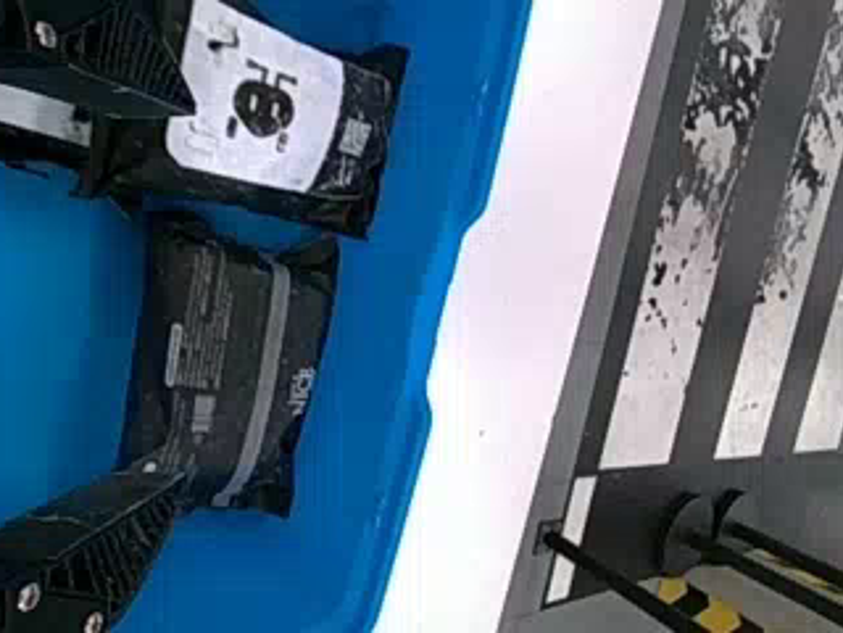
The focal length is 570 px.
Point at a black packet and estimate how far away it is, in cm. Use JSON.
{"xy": [238, 304], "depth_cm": 23.2}
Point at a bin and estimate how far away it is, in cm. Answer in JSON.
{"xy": [27, 251], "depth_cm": 21.6}
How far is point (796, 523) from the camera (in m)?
2.802
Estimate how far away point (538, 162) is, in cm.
35.3
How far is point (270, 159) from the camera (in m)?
0.220
